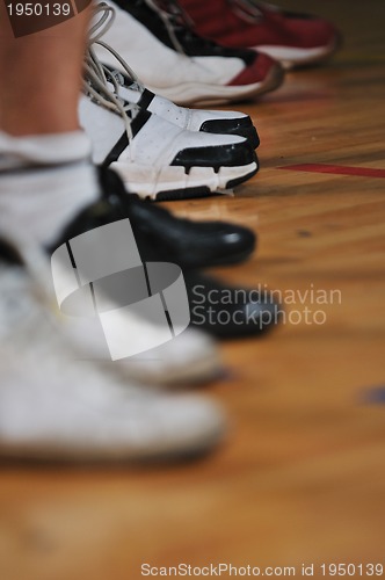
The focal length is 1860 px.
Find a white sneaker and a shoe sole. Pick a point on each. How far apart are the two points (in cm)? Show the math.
White sneaker: pixel (133, 336), depth ≈ 158.5 cm
Shoe sole: pixel (181, 180), depth ≈ 216.5 cm
Gap across the image ≈ 17.1 cm
Depth gap = 216.5 - 158.5 = 58.0 cm
Total distance = √(gap across the image² + depth gap²) = √(17.1² + 58.0²) = 60.5 cm
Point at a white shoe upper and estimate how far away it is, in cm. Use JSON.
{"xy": [180, 111], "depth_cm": 226.7}
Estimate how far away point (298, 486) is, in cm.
144.5
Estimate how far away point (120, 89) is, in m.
2.190
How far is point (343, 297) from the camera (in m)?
1.775
